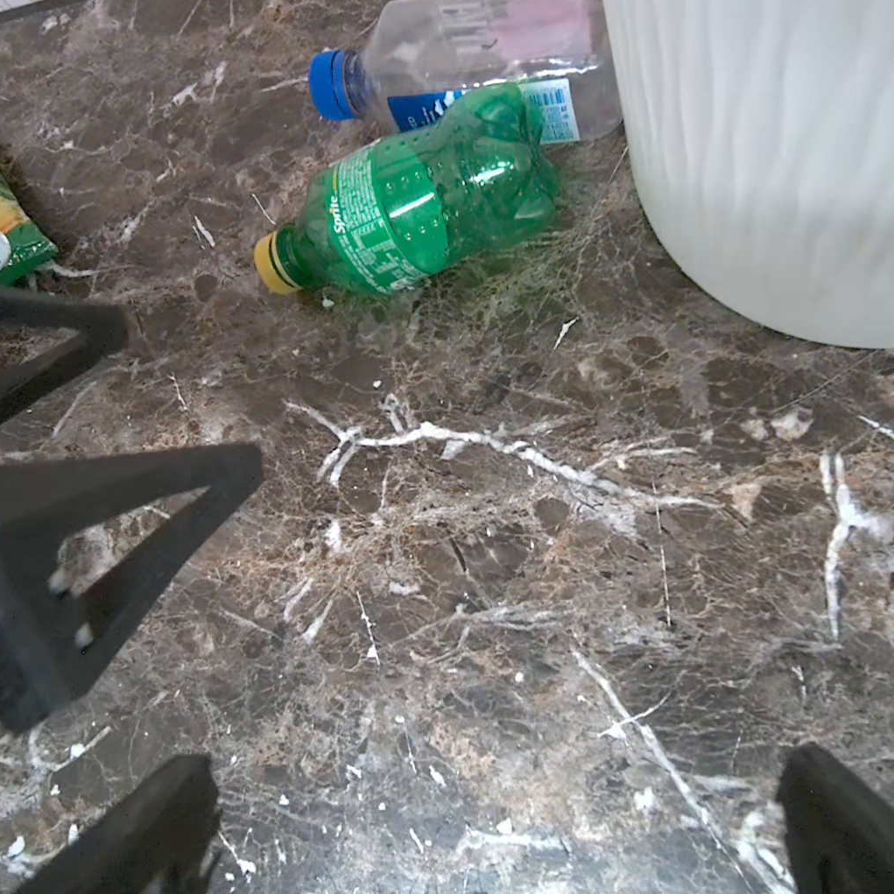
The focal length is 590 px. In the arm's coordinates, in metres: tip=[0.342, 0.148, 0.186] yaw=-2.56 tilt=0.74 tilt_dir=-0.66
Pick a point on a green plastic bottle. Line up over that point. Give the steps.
Green plastic bottle: pixel (449, 192)
Going straight down, the gripper lands at: (604, 662)
Gap right in the picture ≈ -0.050 m
Gap up in the picture ≈ 0.184 m
Picture right, in the arm's axes = (cos(yaw), sin(yaw)) = (cos(-2.56), sin(-2.56)) = (-0.836, -0.549)
Picture up, in the arm's axes = (-sin(yaw), cos(yaw)) = (0.549, -0.836)
Move = gap right × picture right + gap up × picture up = -0.050 × (-0.836, -0.549) + 0.184 × (0.549, -0.836) = (0.143, -0.126) m
Goal = tip + move = (0.342, 0.148) + (0.143, -0.126) = (0.485, 0.022) m
Distance to move = √(0.143² + (-0.126)²) = 0.191 m
Lined up already (within 0.02 m)? 0.191 ≥ 0.02, so no
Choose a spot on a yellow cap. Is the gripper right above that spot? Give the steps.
Yellow cap: pixel (268, 264)
Going straight down, the gripper lands at: (604, 662)
Gap right in the picture ≈ -0.163 m
Gap up in the picture ≈ 0.186 m
Picture right, in the arm's axes = (cos(yaw), sin(yaw)) = (cos(-2.56), sin(-2.56)) = (-0.836, -0.549)
Picture up, in the arm's axes = (-sin(yaw), cos(yaw)) = (0.549, -0.836)
Move = gap right × picture right + gap up × picture up = -0.163 × (-0.836, -0.549) + 0.186 × (0.549, -0.836) = (0.238, -0.066) m
Goal = tip + move = (0.342, 0.148) + (0.238, -0.066) = (0.580, 0.082) m
Distance to move = √(0.238² + (-0.066)²) = 0.247 m
Lined up (within 0.02 m)? 0.247 ≥ 0.02, so no
